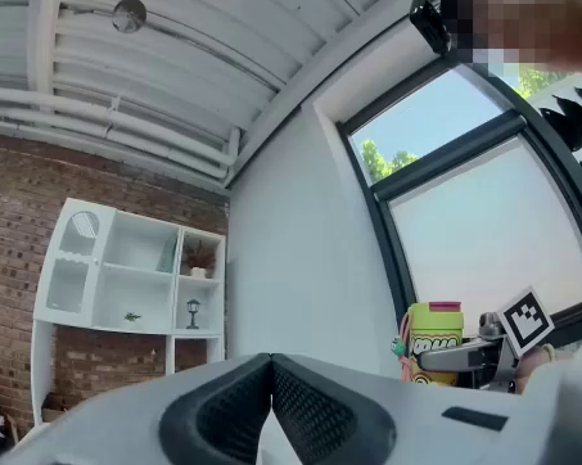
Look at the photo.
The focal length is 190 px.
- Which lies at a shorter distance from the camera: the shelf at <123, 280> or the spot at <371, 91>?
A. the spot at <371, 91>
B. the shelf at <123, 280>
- B. the shelf at <123, 280>
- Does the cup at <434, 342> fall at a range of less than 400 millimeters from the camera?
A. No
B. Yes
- B. Yes
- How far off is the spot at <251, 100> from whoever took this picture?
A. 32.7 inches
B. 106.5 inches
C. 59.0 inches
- C. 59.0 inches
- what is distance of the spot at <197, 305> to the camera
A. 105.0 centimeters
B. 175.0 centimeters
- A. 105.0 centimeters
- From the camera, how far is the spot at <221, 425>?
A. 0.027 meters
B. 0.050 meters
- B. 0.050 meters
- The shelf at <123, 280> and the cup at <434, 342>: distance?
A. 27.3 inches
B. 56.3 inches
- B. 56.3 inches
